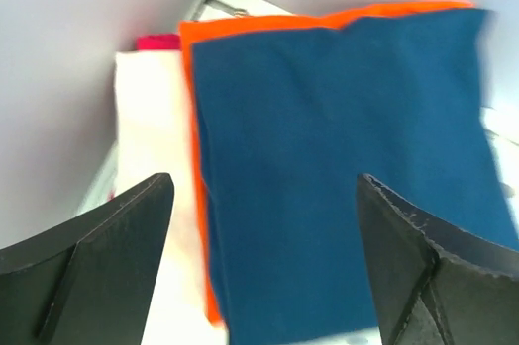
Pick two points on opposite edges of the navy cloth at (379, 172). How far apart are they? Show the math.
Real size ≈ 20.6 cm
Edges: (208, 197), (491, 156)
Apparent size = √((491 − 208)² + (197 − 156)²) = 286 px
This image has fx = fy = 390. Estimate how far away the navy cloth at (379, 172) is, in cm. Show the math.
Distance from the camera = focal length × real size / apparent size = 390 × 20.6 / 286 = 28.1 cm
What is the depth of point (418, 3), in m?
0.289
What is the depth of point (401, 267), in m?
0.094
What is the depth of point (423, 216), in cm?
9.9
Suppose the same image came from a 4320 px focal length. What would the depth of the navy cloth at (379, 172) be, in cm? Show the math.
Distance from the camera = focal length × real size / apparent size = 4320 × 20.6 / 286 = 311.2 cm
